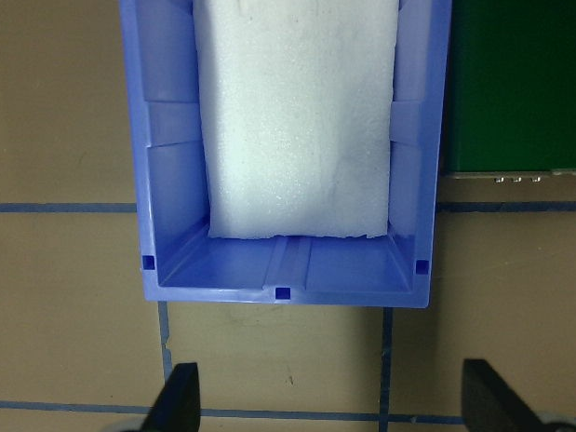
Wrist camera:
Query: how far away is the point at (550, 412) from the camera in this shot
Answer in millimeters. Answer in JSON.
Result: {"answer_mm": 458}
Query: the depth at the point at (59, 91), in millimeters? Answer in JSON.
Result: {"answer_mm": 422}
Query: Estimate the distance from the camera to the point at (376, 152). Answer in millimeters. Answer in JSON.
Result: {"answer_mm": 381}
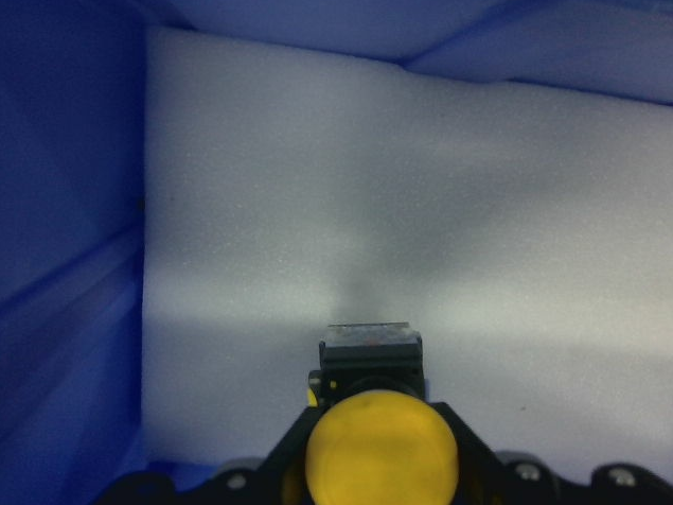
Query: how far away is the point at (472, 449) from the camera in this shot
Answer in millimeters. Answer in JSON.
Result: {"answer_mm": 114}
Query: the depth at the point at (124, 357), in millimeters? Answer in JSON.
Result: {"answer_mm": 186}
Query: Estimate the distance from the camera to the point at (69, 118). Answer in millimeters. Answer in JSON.
Result: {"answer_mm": 132}
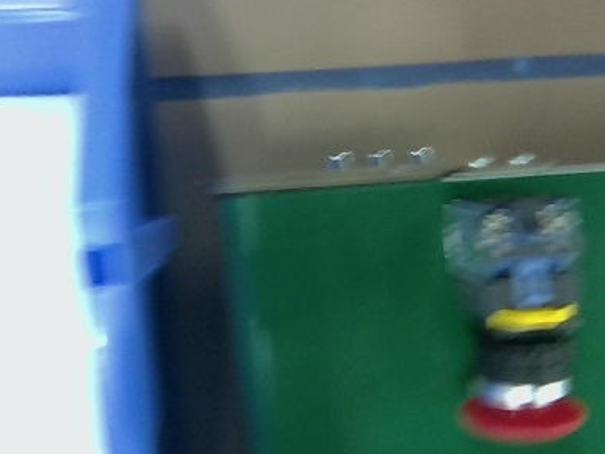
Query: how far away is the point at (596, 113) from the camera in this shot
Answer in millimeters. Answer in JSON.
Result: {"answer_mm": 331}
Query: the depth at the point at (366, 52), in millimeters? Answer in JSON.
Result: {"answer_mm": 321}
Query: Estimate the distance from the camera to the point at (57, 88). Answer in millimeters. Answer in JSON.
Result: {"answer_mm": 281}
